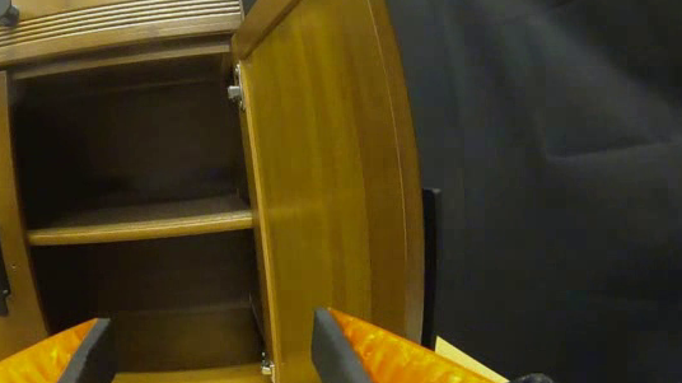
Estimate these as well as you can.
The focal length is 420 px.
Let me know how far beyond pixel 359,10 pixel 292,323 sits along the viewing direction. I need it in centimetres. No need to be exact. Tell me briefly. 23 cm more distance.
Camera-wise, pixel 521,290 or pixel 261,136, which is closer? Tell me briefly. pixel 261,136
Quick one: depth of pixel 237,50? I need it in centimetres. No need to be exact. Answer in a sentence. Pixel 237,50 sits about 40 cm away.
